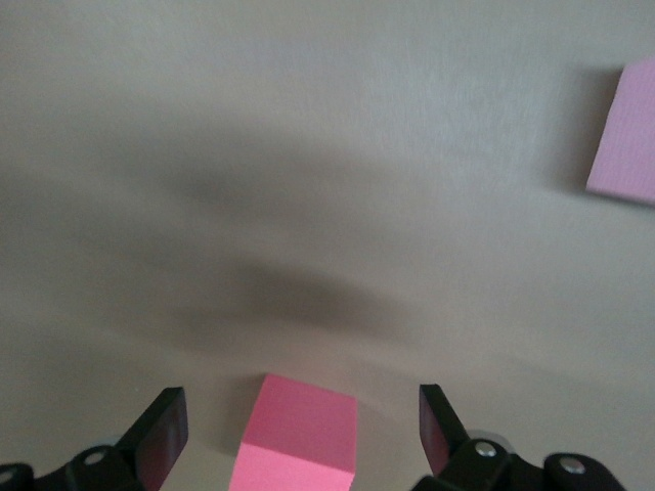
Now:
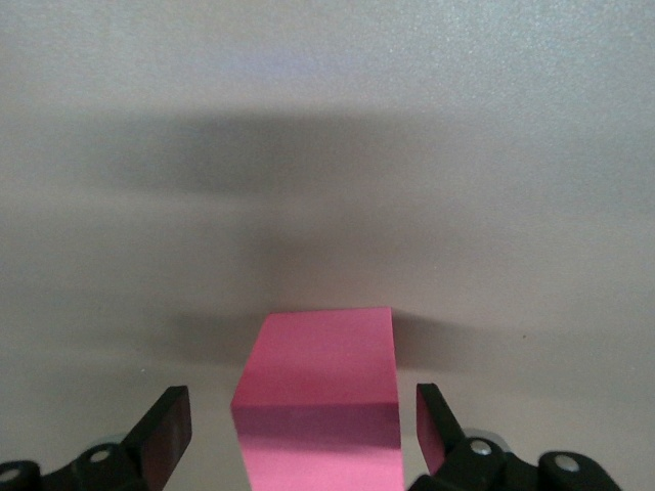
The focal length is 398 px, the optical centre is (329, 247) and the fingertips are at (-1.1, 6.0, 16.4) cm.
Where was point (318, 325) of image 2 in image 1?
[305, 396]
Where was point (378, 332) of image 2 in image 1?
[345, 416]
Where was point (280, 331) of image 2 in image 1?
[277, 391]
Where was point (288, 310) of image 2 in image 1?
[282, 376]
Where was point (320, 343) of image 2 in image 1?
[303, 411]
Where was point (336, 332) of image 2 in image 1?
[315, 406]
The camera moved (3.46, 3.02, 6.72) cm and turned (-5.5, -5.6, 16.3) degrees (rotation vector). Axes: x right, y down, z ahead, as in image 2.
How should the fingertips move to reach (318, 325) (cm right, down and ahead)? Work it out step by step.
Match in image 1: (305, 396)
Lens distortion: small
With the camera's turn undone = (305, 396) rotated by (5.5, 5.6, -16.3) degrees = (380, 350)
Shift in x = 380 - 318 = 62 px
Pixels from centre = 380 - 329 = 51 px
Depth = (focal length * move right - pixels from centre * move ahead) / shift = (398 * 3.46 - 51 * 6.72) / 62 = (1377.08 - 342.72) / 62 = 1034.36 / 62 = 16.7 cm
Right of the camera = (x - centre x) * depth / focal length = (318 - 329) * 16.7 / 398 = -0.5 cm
Down from the camera = (y - centre y) * depth / focal length = (325 - 247) * 16.7 / 398 = 3.3 cm
From the fingertips = (right, down, depth) - fingertips = (-0.5, 3.3, 16.7) - (-1.1, 6.0, 16.4) = (0.6, -2.7, 0.3) cm
If I closed now, would that point be between the fingertips? no
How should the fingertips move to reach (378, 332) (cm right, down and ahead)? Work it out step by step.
Match in image 1: (345, 416)
Lens distortion: small
With the camera's turn undone = (345, 416) rotated by (5.5, 5.6, -16.3) degrees = (423, 359)
Shift in x = 423 - 378 = 45 px
Pixels from centre = 423 - 329 = 94 px
Depth = (focal length * move right - pixels from centre * move ahead) / shift = (398 * 3.46 - 94 * 6.72) / 45 = (1377.08 - 631.68) / 45 = 745.4 / 45 = 16.6 cm
Right of the camera = (x - centre x) * depth / focal length = (378 - 329) * 16.6 / 398 = 2.0 cm
Down from the camera = (y - centre y) * depth / focal length = (332 - 247) * 16.6 / 398 = 3.5 cm
From the fingertips = (right, down, depth) - fingertips = (2.0, 3.5, 16.6) - (-1.1, 6.0, 16.4) = (3.1, -2.5, 0.2) cm
If I closed now, would that point be between the fingertips? no
